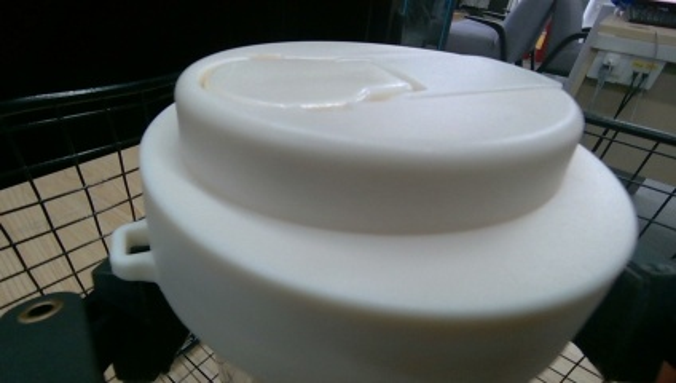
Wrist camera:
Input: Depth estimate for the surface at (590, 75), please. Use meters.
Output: 1.085 m
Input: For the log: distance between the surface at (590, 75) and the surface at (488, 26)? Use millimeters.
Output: 1859 mm
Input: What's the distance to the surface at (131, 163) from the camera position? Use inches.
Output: 14.7 in
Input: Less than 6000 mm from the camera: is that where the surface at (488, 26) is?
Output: yes
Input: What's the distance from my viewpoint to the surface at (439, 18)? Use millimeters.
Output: 1548 mm
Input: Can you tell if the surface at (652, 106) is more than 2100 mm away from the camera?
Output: no
